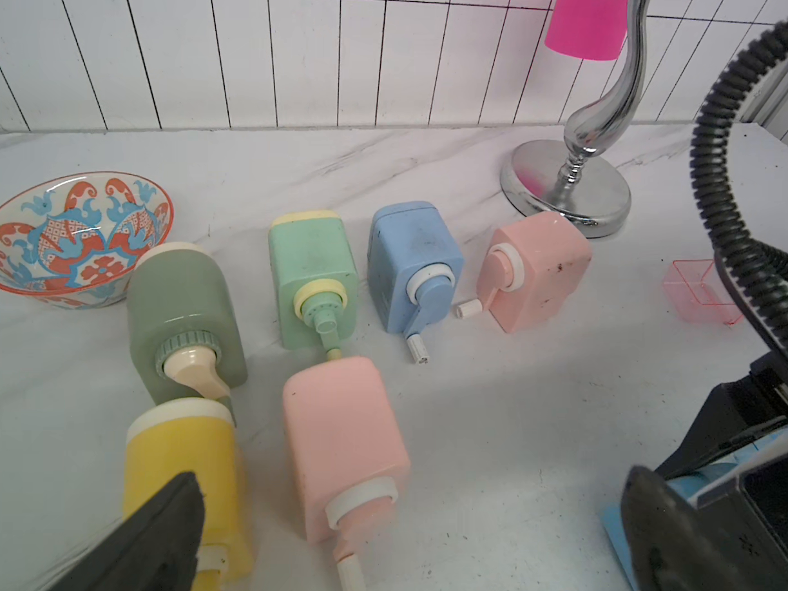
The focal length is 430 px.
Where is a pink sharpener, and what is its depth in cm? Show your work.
Position in the image: (345, 439)
Edge pixels: (298, 491), (408, 470)
Apparent size = √((408 − 298)² + (491 − 470)²) = 112 px
Physical size ≈ 5.2 cm
Depth = focal length × physical size / apparent size = 430 × 5.2 / 112 = 20.0 cm
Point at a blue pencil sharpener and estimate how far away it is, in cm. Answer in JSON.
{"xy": [413, 251], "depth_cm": 29.7}
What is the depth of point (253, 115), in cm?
52.4
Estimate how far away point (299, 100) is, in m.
0.527
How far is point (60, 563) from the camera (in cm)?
22.2
